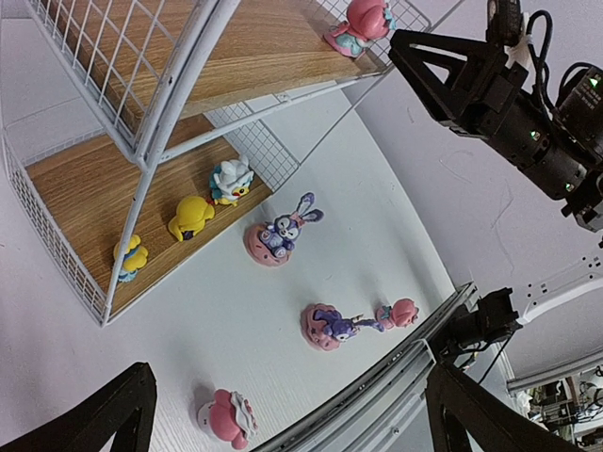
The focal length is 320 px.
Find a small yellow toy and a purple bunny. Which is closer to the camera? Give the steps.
Small yellow toy: pixel (193, 211), depth: about 31.1 cm
Purple bunny: pixel (281, 233), depth: about 40.5 cm
Depths: 31.1 < 40.5
Closer to the camera: small yellow toy
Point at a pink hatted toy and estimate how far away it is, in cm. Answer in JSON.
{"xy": [227, 419], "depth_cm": 23.7}
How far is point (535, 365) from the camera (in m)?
0.58
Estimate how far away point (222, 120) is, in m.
0.46
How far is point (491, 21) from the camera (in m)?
0.20
